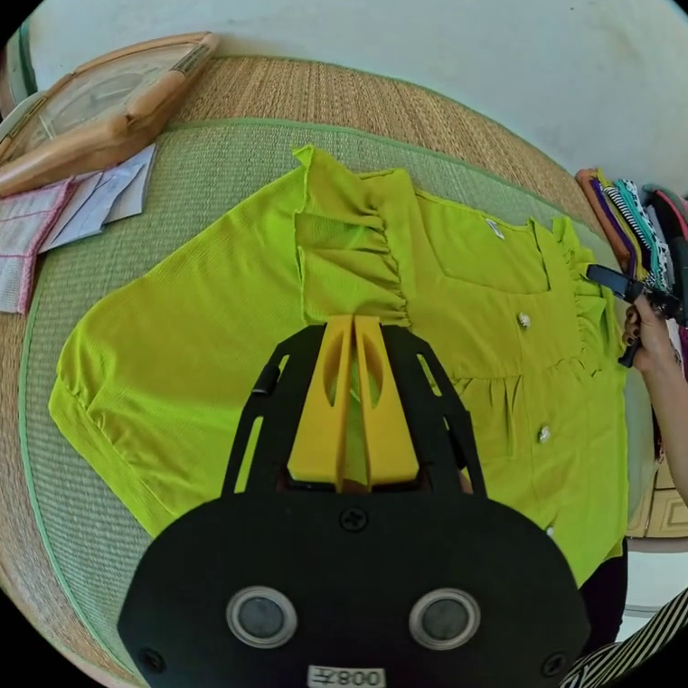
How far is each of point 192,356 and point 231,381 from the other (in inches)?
1.38

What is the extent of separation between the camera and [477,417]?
0.685 feet

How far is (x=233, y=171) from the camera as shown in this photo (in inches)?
8.21

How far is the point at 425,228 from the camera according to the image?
242 millimetres

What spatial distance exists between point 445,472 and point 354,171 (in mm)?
292

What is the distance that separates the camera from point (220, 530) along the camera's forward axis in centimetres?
4.6

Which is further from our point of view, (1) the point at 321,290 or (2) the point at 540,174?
(2) the point at 540,174

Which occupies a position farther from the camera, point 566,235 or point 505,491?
point 566,235

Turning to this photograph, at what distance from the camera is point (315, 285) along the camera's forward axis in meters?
0.188

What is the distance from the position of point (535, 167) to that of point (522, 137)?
144 mm

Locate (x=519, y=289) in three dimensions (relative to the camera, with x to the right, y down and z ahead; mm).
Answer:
(214, -64, 262)

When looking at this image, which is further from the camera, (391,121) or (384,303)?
(391,121)

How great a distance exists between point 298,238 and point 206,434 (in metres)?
0.161

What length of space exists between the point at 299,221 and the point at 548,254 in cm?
37.6

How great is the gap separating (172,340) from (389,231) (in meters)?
0.199

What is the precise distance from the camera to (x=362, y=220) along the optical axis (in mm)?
194

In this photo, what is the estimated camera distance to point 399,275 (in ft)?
0.681

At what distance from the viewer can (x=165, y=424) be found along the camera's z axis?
5.76 inches

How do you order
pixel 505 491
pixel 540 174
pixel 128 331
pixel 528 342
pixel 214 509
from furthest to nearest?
pixel 540 174
pixel 528 342
pixel 505 491
pixel 128 331
pixel 214 509

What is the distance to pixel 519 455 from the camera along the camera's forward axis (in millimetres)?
213

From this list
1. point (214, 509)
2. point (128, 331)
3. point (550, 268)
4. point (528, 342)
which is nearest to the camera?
point (214, 509)

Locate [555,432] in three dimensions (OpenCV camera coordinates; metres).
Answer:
(0.253, 0.111, 0.233)

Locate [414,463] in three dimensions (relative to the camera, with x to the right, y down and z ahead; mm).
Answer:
(19, 33, 65)
